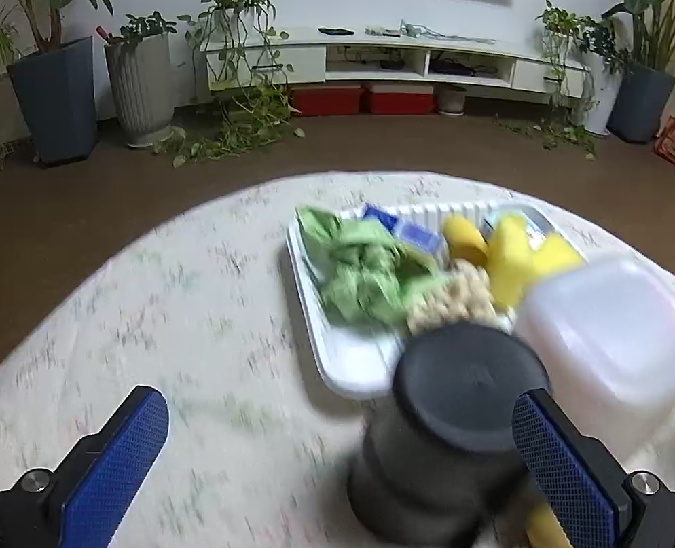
Prompt: At which pixel can you see a green cloth, and how far away, in millimeters?
Response: (365, 269), 309 millimetres

Prompt: Point to a round table.
Response: (204, 356)

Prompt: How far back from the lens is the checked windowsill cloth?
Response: not visible

Prompt: I want the one farther from the camera, point (476, 161) or the dark cylinder.
Response: point (476, 161)

Prompt: Give the depth of the translucent box relative to the camera.
Response: 162 millimetres

Prompt: From the camera's viewpoint, is point (496, 369) closer in than point (652, 60)?
Response: yes

